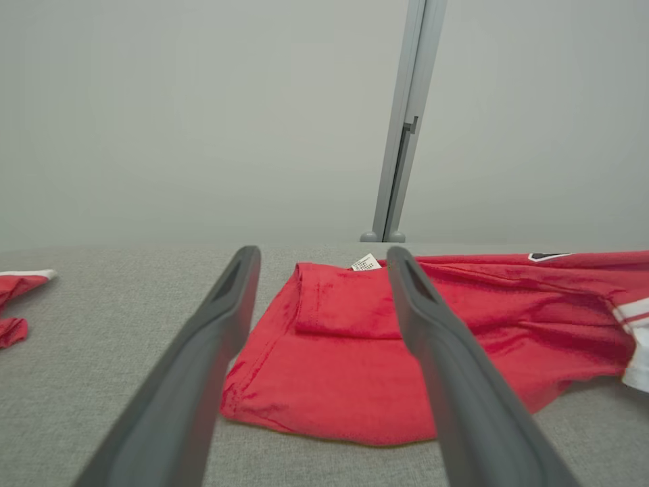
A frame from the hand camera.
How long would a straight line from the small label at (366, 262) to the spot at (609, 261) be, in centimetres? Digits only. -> 22.2
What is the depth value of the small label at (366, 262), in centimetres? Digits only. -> 38.3
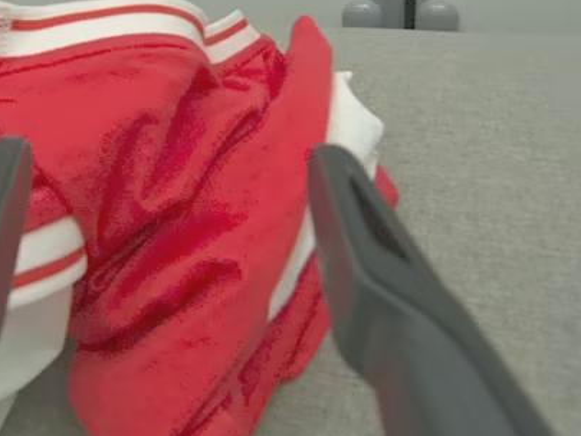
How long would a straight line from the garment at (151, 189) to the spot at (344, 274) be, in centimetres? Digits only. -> 11.0
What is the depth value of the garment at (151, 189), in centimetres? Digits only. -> 18.9
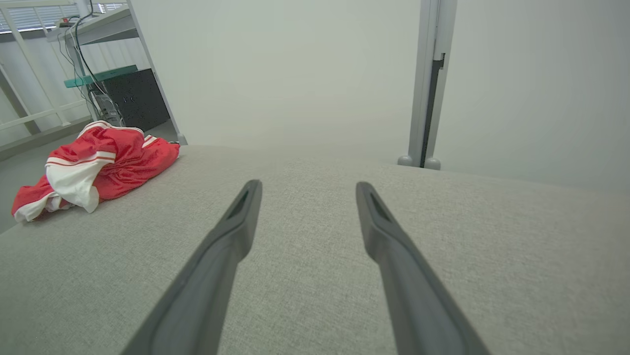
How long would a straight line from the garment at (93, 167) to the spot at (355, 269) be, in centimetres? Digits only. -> 41.8
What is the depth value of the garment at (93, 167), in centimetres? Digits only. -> 36.4
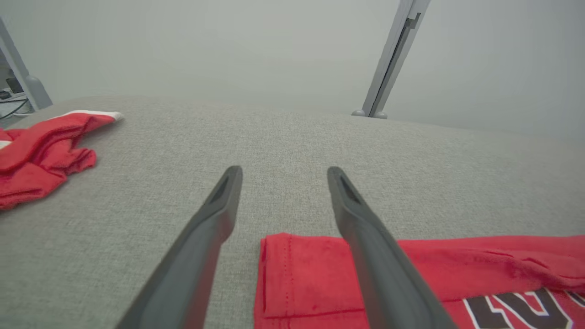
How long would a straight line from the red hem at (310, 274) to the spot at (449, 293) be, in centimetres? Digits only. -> 9.7
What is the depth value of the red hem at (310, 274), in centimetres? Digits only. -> 14.1
